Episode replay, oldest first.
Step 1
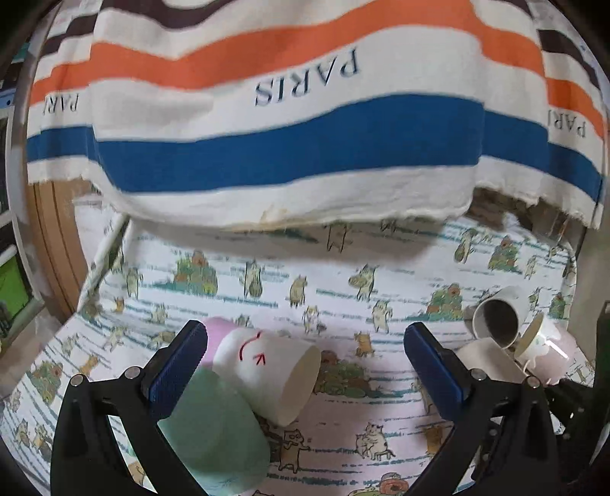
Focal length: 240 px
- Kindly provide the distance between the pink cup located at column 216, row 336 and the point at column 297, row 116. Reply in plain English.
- Close to 8.6 inches.
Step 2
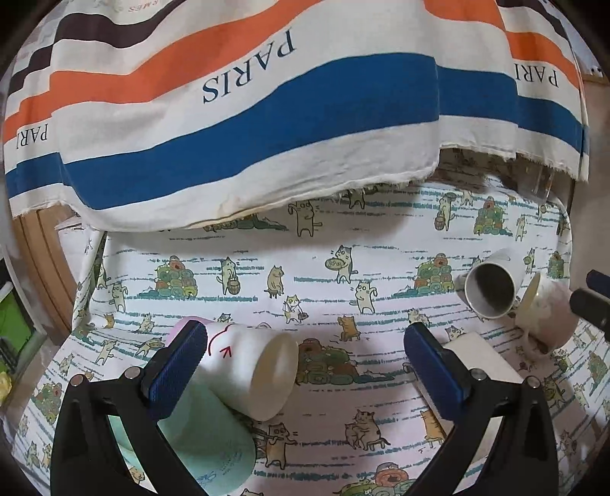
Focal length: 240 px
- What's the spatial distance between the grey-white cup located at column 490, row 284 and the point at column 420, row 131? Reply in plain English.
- Best guess: 11.3 inches.
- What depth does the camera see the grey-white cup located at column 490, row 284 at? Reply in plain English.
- That's 11.3 inches.
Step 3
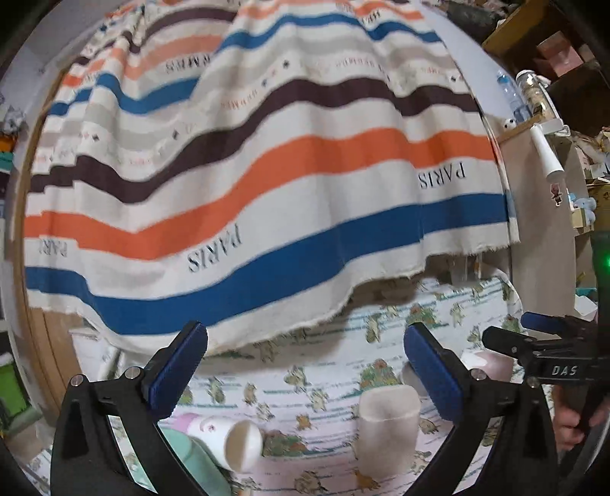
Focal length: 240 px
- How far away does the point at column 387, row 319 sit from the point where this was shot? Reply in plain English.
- Looks like 15.8 inches.
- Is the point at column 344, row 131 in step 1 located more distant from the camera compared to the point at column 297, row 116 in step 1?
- no
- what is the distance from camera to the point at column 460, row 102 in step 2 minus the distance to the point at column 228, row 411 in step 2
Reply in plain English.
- 1.9 inches behind.
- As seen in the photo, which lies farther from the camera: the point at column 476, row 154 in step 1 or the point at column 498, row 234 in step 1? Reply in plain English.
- The point at column 498, row 234 in step 1, I'd say.
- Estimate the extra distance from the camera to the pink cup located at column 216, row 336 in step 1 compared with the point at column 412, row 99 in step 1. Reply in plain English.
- Depth difference is 1.8 inches.
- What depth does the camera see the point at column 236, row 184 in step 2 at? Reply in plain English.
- The point at column 236, row 184 in step 2 sits about 7.8 inches away.
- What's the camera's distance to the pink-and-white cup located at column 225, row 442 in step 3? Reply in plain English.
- It's roughly 7.3 inches from the lens.
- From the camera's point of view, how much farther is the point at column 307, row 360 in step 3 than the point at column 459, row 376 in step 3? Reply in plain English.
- That's about 12.8 inches.
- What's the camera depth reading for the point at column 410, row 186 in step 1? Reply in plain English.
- It's about 6.8 inches away.
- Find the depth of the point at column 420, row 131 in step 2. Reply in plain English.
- 6.1 inches or so.
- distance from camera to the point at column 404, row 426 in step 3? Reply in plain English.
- Roughly 6.5 inches from the viewpoint.
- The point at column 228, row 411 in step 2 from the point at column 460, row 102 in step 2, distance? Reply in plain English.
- About 15.4 inches apart.
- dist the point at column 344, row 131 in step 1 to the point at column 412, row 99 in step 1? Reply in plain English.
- I'd say 2.5 inches.
